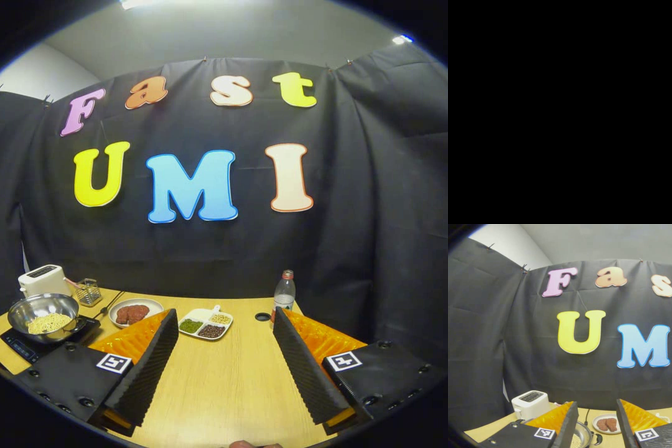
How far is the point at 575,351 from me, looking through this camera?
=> It's about 0.837 meters away.
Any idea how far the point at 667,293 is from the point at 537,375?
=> 1.264 meters
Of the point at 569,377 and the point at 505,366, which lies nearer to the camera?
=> Pretty sure it's the point at 569,377.
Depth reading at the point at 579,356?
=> Approximately 0.824 meters.
